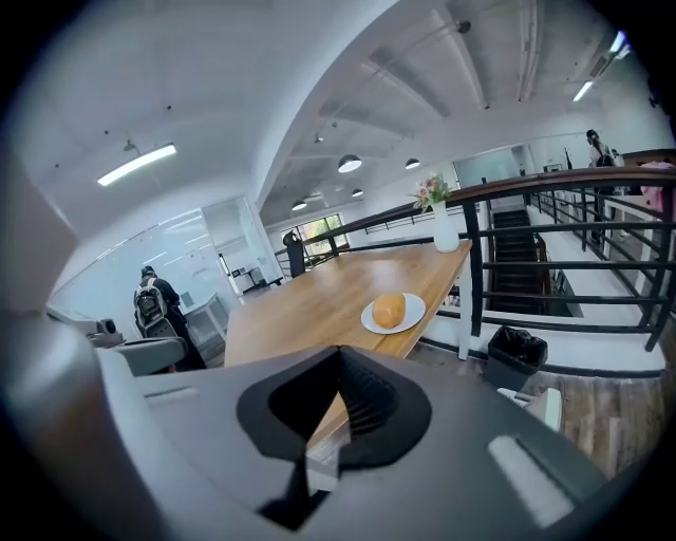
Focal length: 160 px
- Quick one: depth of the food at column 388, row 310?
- 0.31m.
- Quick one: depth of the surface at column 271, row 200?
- 5.03m.
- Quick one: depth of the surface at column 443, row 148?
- 3.75m.
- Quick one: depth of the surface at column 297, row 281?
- 1.06m.
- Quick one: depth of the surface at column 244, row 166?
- 2.93m.
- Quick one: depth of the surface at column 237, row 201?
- 3.07m.
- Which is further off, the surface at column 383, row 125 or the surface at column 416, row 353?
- The surface at column 383, row 125.
